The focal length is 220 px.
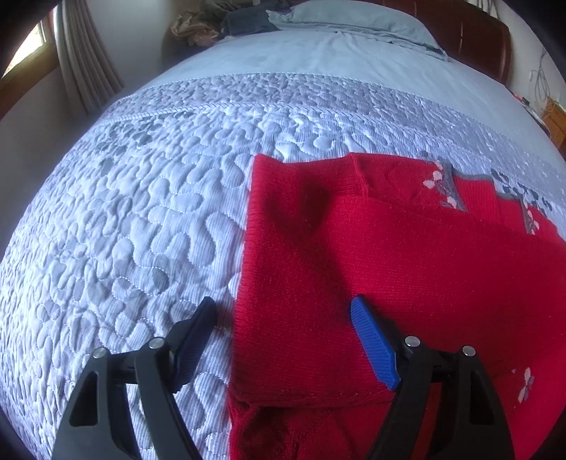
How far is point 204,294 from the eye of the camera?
0.399 feet

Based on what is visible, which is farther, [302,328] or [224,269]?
[224,269]

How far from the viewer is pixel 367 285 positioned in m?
0.114

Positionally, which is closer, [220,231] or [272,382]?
[272,382]

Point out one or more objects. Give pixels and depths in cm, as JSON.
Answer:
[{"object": "pale blue quilted bedspread", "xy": [141, 212], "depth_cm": 15.3}]

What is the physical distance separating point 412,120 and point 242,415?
355 millimetres

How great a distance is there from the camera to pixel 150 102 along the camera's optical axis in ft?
0.965

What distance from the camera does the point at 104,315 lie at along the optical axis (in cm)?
10.7

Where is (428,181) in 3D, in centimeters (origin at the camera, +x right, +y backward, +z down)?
(13.5, -16.3, -5.5)

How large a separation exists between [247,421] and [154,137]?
292 millimetres

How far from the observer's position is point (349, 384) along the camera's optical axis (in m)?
0.086

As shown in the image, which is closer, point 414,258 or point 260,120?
point 414,258

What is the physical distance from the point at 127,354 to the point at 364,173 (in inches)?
7.37

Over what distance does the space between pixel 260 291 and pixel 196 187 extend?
0.106 meters

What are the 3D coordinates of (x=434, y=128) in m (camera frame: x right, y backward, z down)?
(0.216, -0.222, -0.159)

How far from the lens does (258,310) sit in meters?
0.102

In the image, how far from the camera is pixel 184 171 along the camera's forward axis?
0.568 ft

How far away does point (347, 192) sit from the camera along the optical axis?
15.0cm
